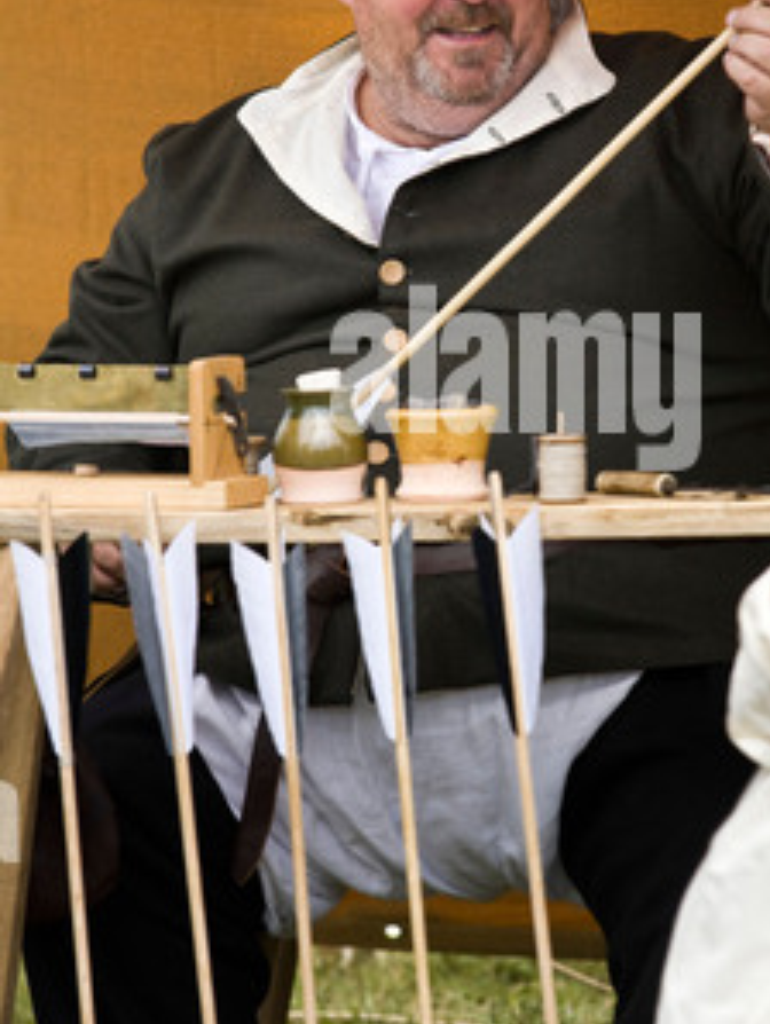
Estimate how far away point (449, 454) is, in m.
4.930
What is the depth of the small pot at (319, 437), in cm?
489.1
